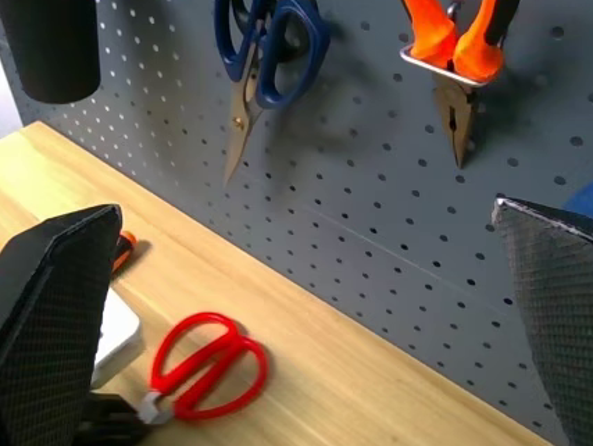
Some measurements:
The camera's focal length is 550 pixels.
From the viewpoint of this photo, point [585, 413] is 82 millimetres away.
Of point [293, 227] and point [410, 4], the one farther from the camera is point [293, 227].
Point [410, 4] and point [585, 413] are 186 millimetres apart.
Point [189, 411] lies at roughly 408 millimetres from the camera.
